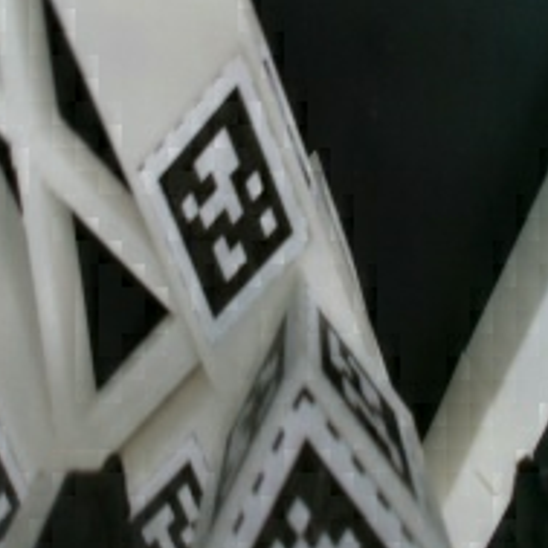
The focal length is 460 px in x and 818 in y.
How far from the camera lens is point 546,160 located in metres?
0.185

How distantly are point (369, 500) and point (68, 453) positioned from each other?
0.078 meters

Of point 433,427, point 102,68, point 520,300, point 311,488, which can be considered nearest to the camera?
point 311,488

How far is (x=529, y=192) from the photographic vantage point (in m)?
0.187

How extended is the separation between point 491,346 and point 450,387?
0.074ft

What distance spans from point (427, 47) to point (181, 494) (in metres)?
0.136

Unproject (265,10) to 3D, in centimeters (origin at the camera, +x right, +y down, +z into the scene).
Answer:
(-0.3, -5.9, 18.1)

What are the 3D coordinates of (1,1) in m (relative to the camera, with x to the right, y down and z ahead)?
(-0.059, -0.033, 0.101)

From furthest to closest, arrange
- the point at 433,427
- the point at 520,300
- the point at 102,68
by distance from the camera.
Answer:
1. the point at 433,427
2. the point at 520,300
3. the point at 102,68

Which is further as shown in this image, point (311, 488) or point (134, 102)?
point (134, 102)

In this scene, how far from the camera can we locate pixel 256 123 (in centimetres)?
9.1

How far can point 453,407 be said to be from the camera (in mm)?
193

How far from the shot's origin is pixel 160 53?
0.090 metres

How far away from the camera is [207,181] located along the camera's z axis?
93 millimetres

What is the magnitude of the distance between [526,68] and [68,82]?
0.184 m

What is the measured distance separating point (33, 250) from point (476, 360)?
0.162 m

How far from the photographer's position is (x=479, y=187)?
18.7 centimetres

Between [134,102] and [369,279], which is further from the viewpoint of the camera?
[369,279]

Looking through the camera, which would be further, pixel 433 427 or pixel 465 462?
pixel 433 427

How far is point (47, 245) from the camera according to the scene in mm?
108

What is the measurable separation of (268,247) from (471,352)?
13.3 centimetres

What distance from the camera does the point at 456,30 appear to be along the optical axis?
7.02 inches

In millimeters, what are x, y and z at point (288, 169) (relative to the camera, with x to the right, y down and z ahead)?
(3, -12, 92)
